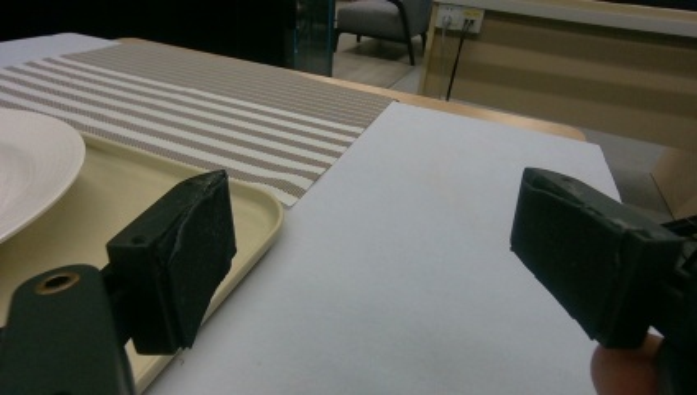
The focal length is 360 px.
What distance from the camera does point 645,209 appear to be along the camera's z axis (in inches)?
62.49

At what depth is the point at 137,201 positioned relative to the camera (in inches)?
9.34

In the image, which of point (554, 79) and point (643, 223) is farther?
point (554, 79)

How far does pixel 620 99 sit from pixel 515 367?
1.499m

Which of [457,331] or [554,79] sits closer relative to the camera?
[457,331]

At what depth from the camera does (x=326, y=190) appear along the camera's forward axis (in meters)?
0.270

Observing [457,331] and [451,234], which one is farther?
[451,234]

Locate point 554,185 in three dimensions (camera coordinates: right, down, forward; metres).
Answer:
(0.050, -0.003, 0.086)

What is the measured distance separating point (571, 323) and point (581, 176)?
7.05 inches

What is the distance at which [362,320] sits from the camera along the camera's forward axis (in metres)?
0.180

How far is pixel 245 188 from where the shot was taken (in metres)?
0.244

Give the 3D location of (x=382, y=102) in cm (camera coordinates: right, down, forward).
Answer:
(4.1, -11.3, 43.0)

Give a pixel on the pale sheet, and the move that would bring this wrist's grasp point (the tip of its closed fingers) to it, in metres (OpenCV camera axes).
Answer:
(428,247), offset (0.042, 0.025, 0.114)

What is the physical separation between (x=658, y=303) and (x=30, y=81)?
22.06 inches

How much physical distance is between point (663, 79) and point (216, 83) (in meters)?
1.473

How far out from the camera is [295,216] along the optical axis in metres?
0.242

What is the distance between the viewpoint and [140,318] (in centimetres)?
6.9

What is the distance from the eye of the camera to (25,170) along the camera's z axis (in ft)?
0.772
